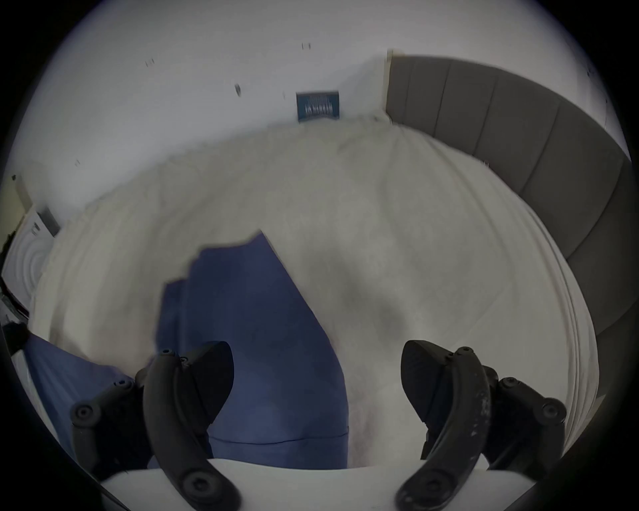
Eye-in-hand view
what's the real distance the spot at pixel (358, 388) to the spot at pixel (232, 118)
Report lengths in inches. 35.0
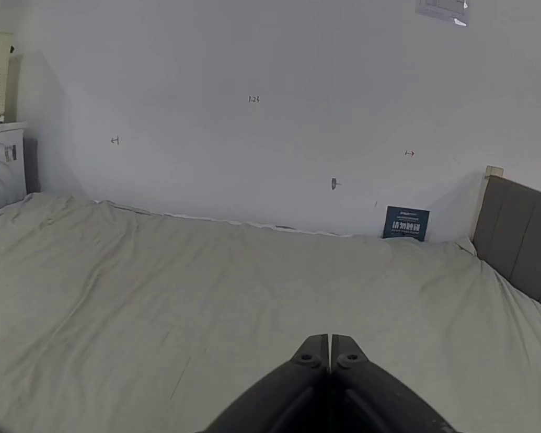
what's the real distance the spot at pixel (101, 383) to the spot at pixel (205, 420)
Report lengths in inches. 7.0
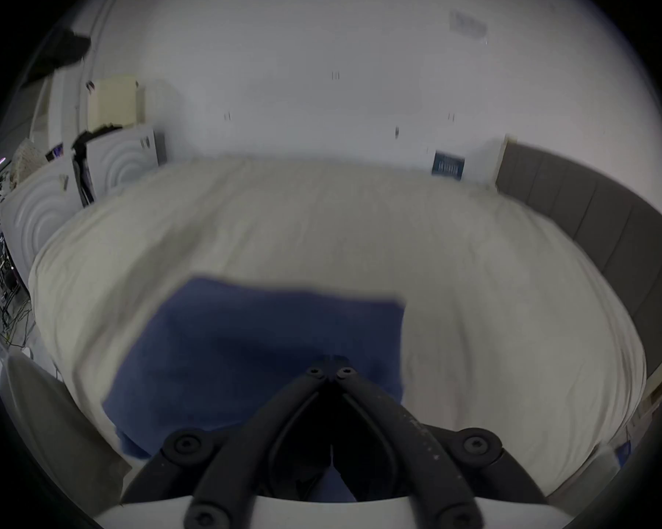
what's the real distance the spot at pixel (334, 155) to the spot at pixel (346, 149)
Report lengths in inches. 2.9
